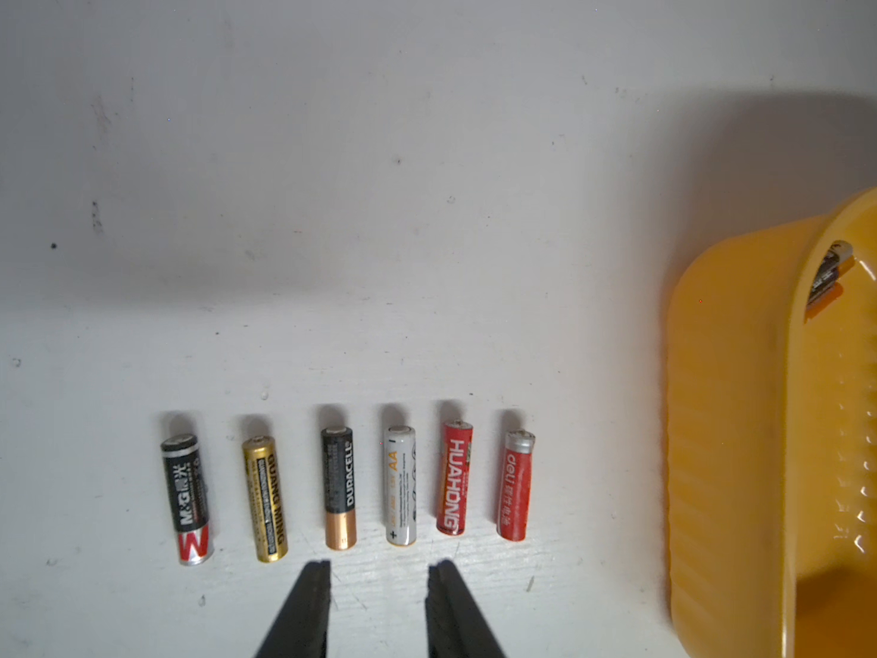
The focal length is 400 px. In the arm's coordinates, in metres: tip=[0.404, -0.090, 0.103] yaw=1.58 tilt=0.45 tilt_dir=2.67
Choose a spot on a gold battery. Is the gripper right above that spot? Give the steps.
Gold battery: pixel (258, 448)
Spot straight below the gripper: (343, 465)
Offset right in the image ~ -0.034 m
Offset up in the image ~ 0.008 m
Image right, in the arm's axes = (cos(yaw), sin(yaw)) = (cos(1.58), sin(1.58)) = (-0.009, 1.000)
Image up, in the arm's axes = (-sin(yaw), cos(yaw)) = (-1.000, -0.009)
Move = offset right * image right + offset up * image up = -0.034 * (-0.009, 1.000) + 0.008 * (-1.000, -0.009) = (-0.008, -0.034) m
Goal = tip + move = (0.404, -0.090) + (-0.008, -0.034) = (0.396, -0.124) m
Length of the move = sqrt((-0.008)**2 + (-0.034)**2) = 0.035 m
Lined up (within 0.02 m)? 0.035 >= 0.02, so no
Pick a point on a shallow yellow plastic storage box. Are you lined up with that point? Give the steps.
Shallow yellow plastic storage box: pixel (814, 410)
Spot straight below the gripper: (343, 465)
Offset right in the image ~ 0.272 m
Offset up in the image ~ 0.007 m
Image right, in the arm's axes = (cos(yaw), sin(yaw)) = (cos(1.58), sin(1.58)) = (-0.009, 1.000)
Image up, in the arm's axes = (-sin(yaw), cos(yaw)) = (-1.000, -0.009)
Move = offset right * image right + offset up * image up = 0.272 * (-0.009, 1.000) + 0.007 * (-1.000, -0.009) = (-0.009, 0.272) m
Goal = tip + move = (0.404, -0.090) + (-0.009, 0.272) = (0.395, 0.182) m
Length of the move = sqrt((-0.009)**2 + 0.272**2) = 0.272 m
Lined up (within 0.02 m)? 0.272 >= 0.02, so no
